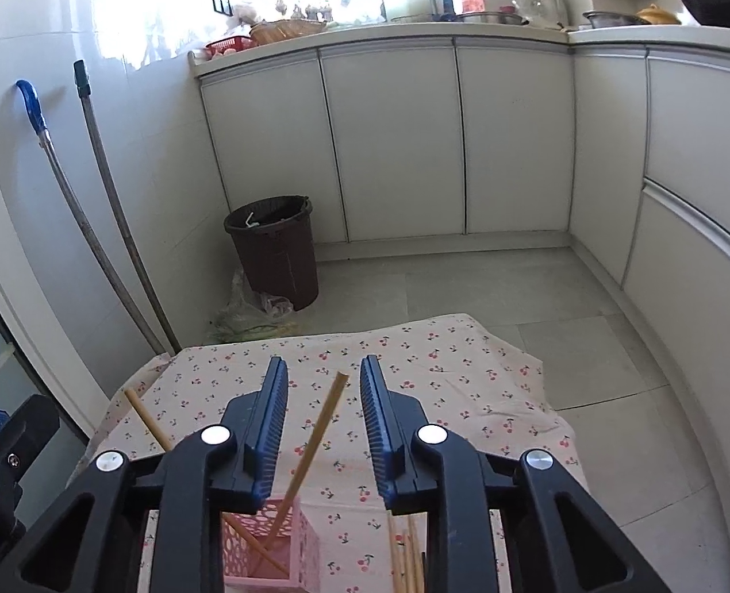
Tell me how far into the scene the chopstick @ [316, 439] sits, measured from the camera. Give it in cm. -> around 21.4 cm
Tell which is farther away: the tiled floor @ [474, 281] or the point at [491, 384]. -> the tiled floor @ [474, 281]
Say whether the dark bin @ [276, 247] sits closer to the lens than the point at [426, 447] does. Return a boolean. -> false
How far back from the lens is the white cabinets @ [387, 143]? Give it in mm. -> around 1004 mm
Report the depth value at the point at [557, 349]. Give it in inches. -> around 31.4 in
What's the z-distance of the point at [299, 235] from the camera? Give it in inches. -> around 36.9 in
